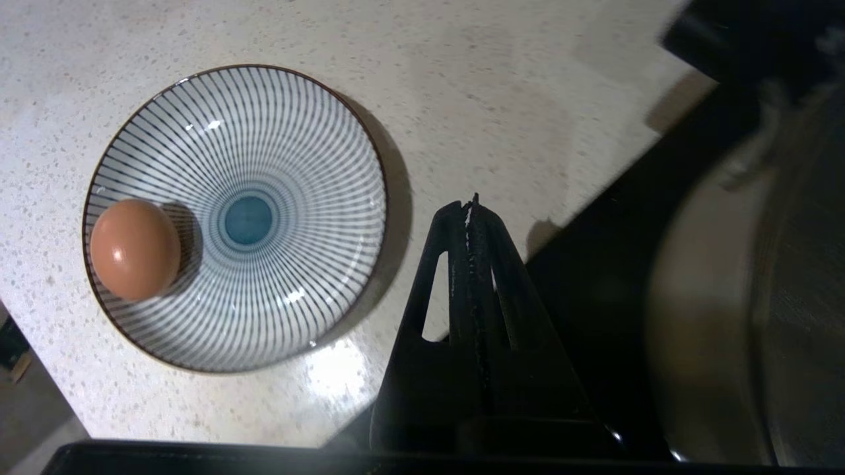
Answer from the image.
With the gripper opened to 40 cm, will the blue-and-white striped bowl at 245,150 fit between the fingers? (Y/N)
Y
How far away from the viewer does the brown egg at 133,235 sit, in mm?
Roughly 223 mm.
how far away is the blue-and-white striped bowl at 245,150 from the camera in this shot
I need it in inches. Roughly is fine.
I'd say 11 in.
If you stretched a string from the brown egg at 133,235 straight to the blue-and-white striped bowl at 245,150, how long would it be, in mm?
Close to 81 mm.
